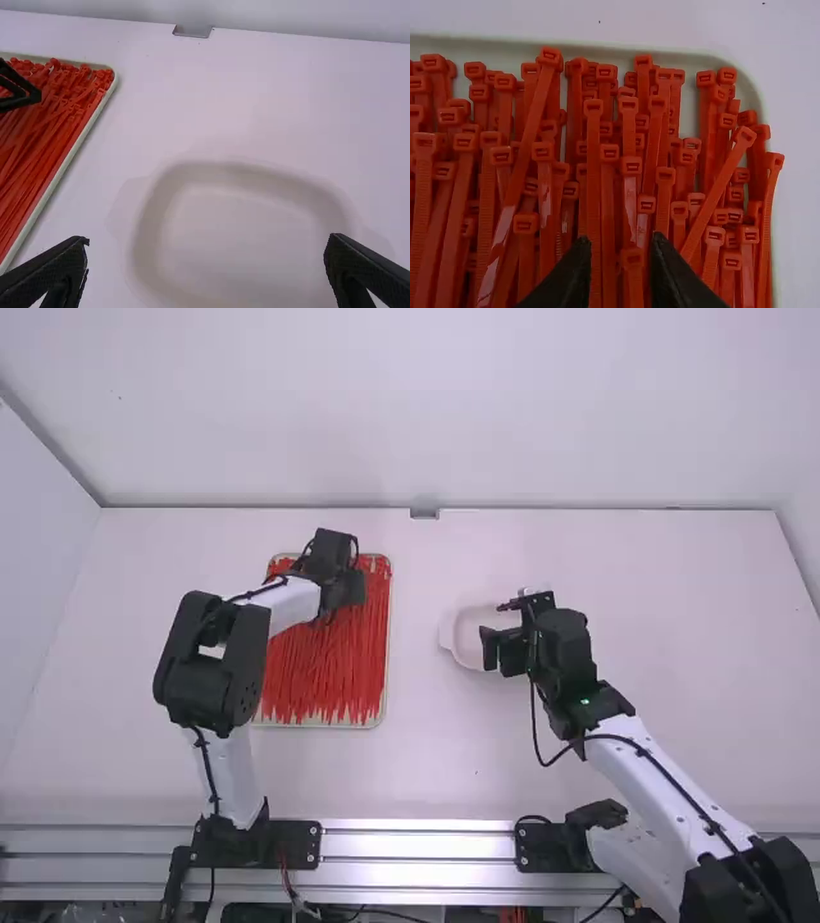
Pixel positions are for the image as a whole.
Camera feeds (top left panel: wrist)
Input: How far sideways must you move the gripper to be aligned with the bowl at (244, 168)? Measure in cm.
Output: right: 3.7
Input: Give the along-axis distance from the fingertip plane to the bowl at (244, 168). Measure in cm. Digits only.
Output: 15.1
